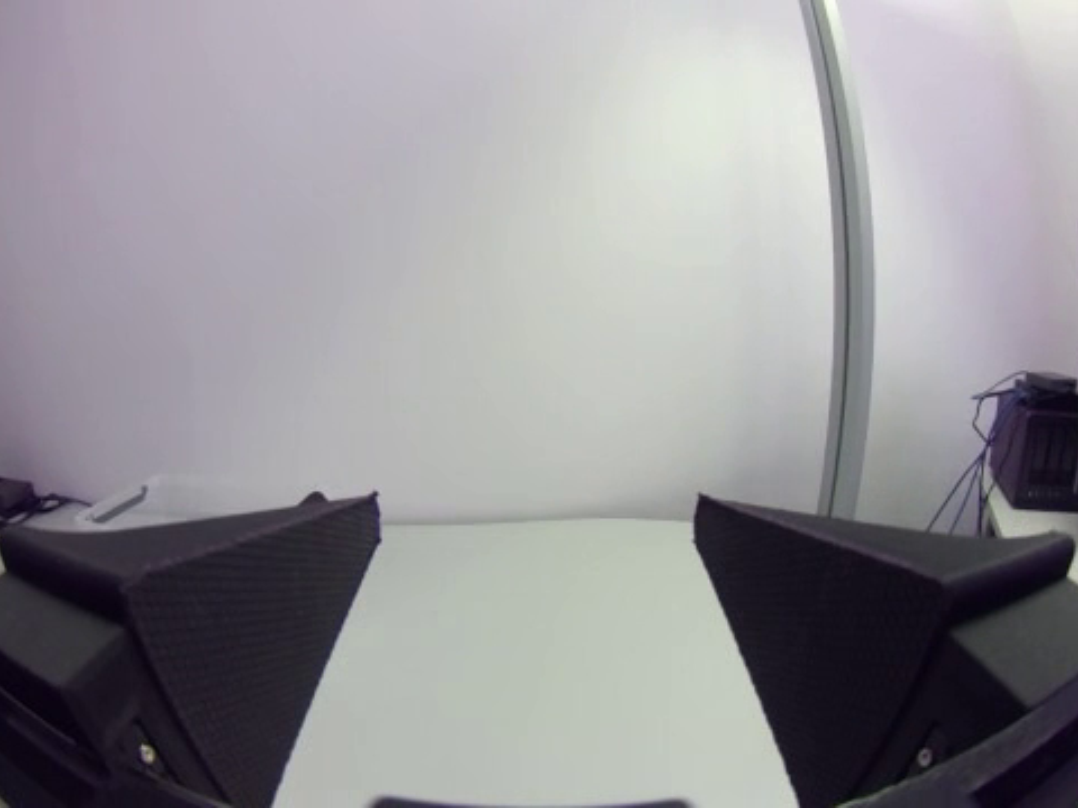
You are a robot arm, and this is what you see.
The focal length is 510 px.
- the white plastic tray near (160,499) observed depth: 52.2 cm
